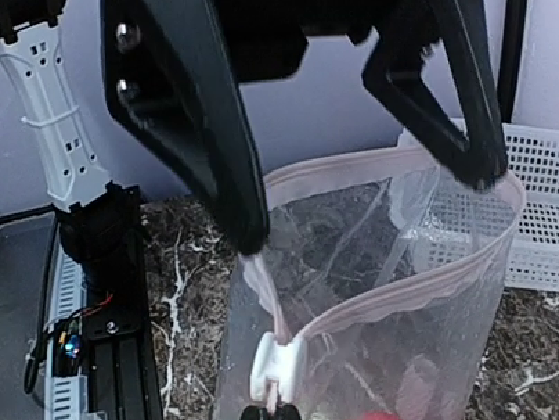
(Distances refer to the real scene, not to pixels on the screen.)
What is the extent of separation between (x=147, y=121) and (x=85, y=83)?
58.1 cm

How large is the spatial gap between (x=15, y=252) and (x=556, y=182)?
2.707 feet

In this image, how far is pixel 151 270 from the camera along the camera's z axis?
0.605 metres

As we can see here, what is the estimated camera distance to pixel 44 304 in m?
0.559

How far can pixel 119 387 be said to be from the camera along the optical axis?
18.48 inches

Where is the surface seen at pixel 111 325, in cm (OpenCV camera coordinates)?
(-19.3, 13.4, 51.4)

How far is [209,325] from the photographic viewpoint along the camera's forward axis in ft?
1.740

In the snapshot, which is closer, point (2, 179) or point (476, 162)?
point (476, 162)

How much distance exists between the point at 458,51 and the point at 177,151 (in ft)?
0.278

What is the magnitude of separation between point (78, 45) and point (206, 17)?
60.2 centimetres

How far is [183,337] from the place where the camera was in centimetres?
51.6

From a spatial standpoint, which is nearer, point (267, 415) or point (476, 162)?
point (267, 415)

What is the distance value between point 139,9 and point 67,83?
0.370 meters

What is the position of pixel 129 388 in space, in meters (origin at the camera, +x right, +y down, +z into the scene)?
(-0.157, 0.190, 0.461)

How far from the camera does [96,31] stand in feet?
1.966

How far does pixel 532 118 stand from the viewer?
2.682 ft

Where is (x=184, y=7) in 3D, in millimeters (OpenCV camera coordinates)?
(-21, -45, 98)

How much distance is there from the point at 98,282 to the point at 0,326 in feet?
0.505

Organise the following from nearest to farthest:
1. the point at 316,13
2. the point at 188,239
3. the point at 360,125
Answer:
the point at 316,13 → the point at 188,239 → the point at 360,125

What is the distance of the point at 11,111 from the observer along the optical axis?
2.057 feet

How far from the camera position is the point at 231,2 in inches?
5.38

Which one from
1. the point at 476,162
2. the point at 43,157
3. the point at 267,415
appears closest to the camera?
the point at 267,415

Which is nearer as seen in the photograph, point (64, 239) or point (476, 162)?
point (476, 162)
